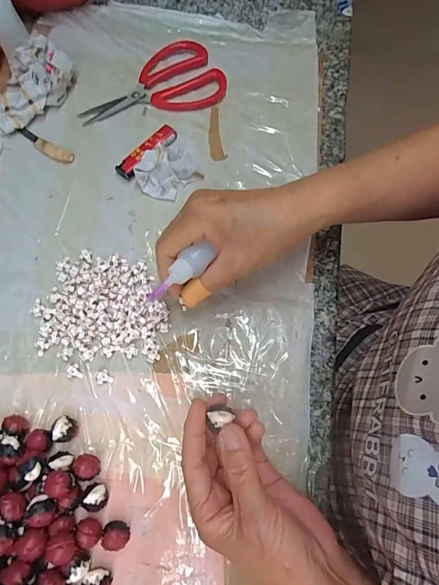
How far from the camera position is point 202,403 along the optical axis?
0.234 metres

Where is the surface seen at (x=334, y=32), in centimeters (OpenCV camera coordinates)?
(14.9, -33.4, 48.7)

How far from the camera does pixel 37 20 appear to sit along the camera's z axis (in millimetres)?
477

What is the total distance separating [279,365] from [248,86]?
328 millimetres

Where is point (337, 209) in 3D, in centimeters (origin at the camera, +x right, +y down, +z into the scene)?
(8.8, -6.0, 27.0)

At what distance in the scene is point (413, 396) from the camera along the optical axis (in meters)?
0.202

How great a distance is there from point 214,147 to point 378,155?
0.172 m

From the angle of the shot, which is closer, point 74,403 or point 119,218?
point 74,403

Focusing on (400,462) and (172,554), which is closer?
(400,462)

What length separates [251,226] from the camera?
0.836ft

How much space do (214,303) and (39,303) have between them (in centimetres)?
16.1

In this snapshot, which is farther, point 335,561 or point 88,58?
point 88,58

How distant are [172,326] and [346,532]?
227 mm

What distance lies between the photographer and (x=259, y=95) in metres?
0.424

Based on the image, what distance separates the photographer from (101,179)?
37.9 centimetres

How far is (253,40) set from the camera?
0.475 metres

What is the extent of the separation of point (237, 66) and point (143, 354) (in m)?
0.361

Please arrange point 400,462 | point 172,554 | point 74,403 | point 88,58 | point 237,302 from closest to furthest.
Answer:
point 400,462, point 172,554, point 74,403, point 237,302, point 88,58

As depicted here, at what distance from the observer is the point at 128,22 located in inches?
18.90

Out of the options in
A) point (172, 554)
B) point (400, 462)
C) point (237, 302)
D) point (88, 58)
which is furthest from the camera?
point (88, 58)

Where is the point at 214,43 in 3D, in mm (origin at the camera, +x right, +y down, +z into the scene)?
(-7, -306, 461)

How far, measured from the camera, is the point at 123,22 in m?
0.480

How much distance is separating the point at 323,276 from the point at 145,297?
0.174 meters
